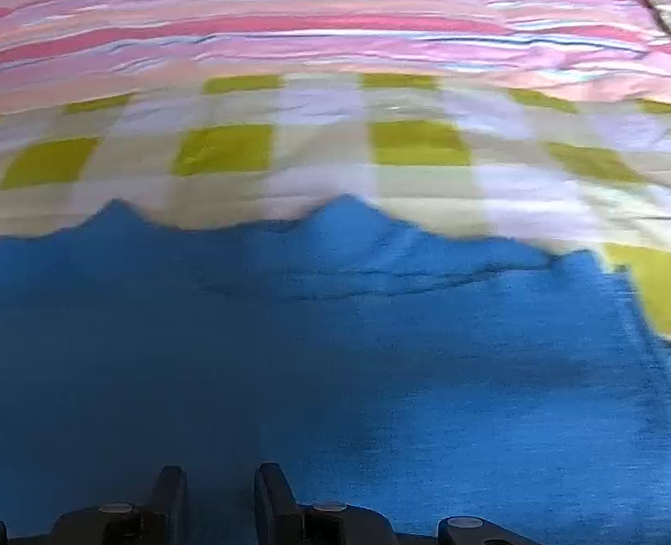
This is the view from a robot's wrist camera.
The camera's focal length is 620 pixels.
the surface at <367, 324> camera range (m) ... 0.228
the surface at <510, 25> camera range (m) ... 0.560
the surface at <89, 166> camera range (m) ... 0.341
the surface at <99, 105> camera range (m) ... 0.415
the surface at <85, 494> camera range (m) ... 0.167
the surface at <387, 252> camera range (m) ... 0.257
